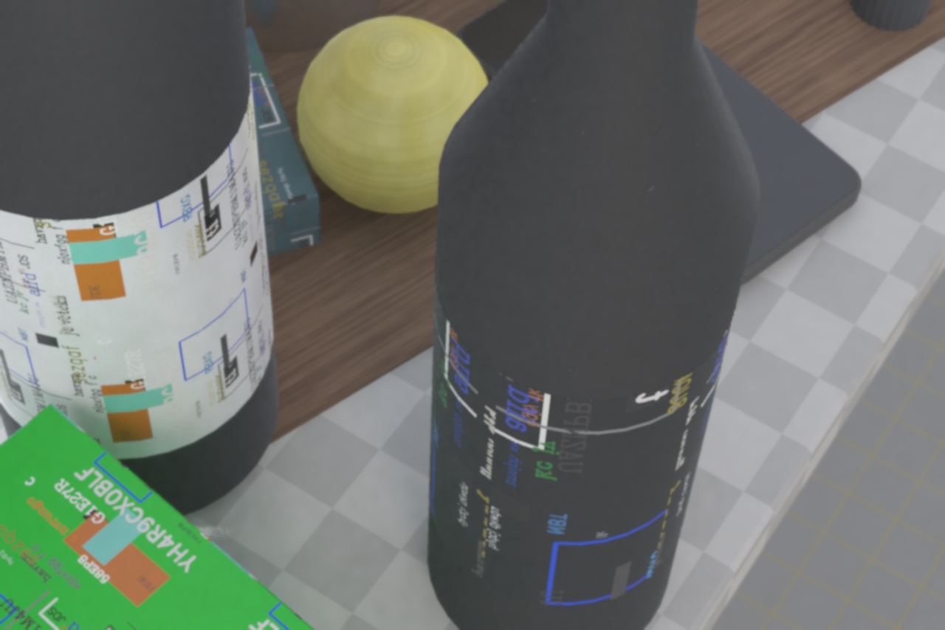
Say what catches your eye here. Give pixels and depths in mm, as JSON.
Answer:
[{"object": "ball", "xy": [386, 110], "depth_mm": 639}]

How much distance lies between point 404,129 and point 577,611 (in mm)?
172

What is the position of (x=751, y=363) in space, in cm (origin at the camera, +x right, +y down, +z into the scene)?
(9.4, 1.6, 66.1)

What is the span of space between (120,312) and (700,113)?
178mm

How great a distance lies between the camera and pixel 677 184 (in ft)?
1.411

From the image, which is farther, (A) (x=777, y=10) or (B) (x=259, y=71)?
(A) (x=777, y=10)

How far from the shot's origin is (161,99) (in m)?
0.467

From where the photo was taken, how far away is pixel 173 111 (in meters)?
0.473

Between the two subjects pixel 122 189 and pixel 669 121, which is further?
pixel 122 189

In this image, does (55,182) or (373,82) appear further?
(373,82)

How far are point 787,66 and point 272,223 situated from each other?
20.8cm

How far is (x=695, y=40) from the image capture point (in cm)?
42.4

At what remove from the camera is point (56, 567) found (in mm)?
522

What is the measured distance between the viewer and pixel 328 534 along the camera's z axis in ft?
2.031

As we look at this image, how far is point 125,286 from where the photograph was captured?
1.692ft

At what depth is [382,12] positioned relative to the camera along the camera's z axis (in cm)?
74.6

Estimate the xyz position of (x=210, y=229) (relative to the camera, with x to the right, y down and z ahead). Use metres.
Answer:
(-0.069, -0.023, 0.518)

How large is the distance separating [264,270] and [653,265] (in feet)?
0.560
